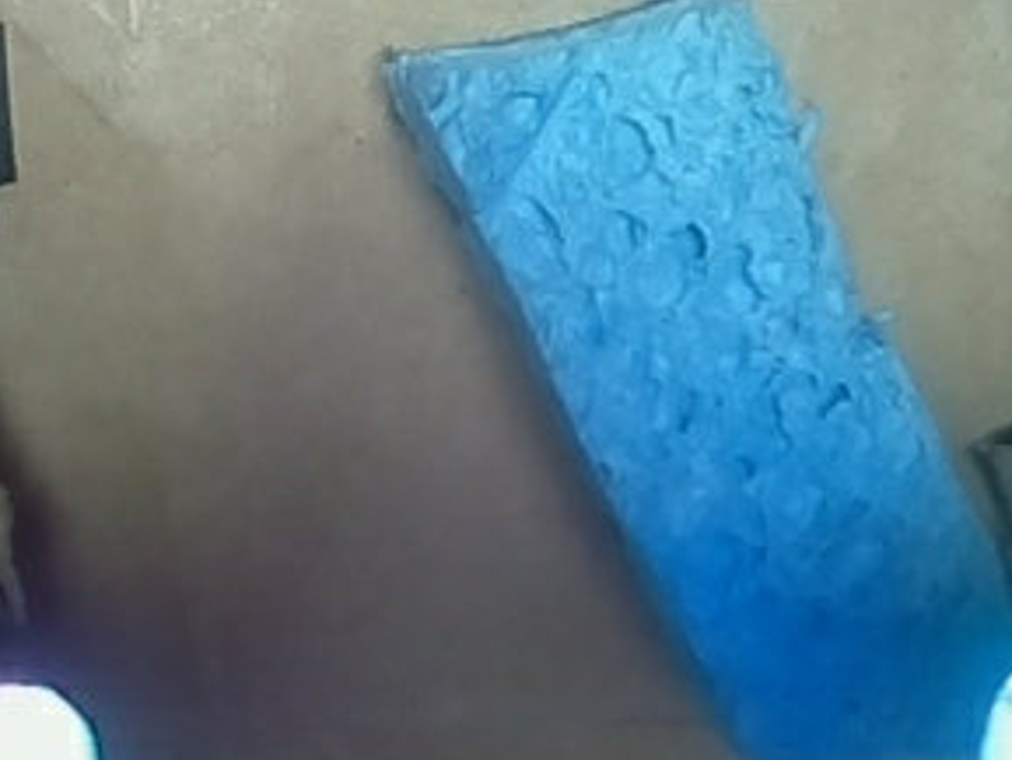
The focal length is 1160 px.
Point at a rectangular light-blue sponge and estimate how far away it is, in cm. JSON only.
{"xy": [621, 159], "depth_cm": 8.5}
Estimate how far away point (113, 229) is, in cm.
9.8
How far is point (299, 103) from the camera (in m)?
0.10
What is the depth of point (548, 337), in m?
0.09
